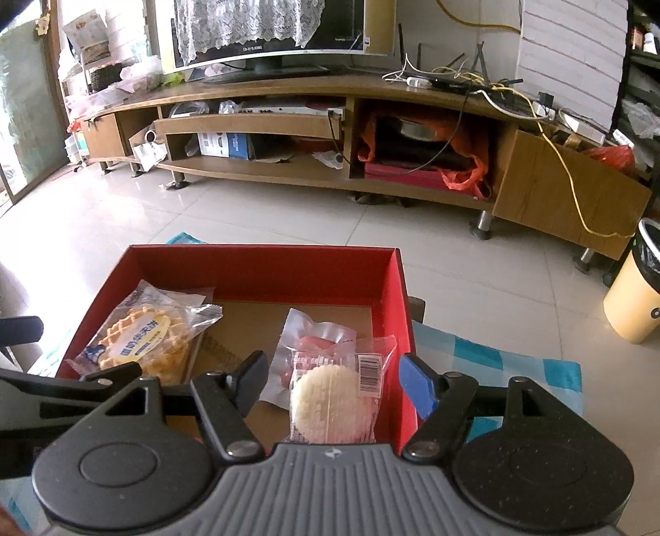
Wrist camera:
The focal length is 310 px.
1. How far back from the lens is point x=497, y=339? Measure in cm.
59.3 cm
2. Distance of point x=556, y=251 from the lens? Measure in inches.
31.2 in
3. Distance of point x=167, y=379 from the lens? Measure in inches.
7.5 in
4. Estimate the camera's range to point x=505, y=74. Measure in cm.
69.7 cm
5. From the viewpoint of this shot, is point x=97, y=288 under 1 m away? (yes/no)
Yes
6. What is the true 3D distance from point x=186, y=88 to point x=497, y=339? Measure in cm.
125.9 cm
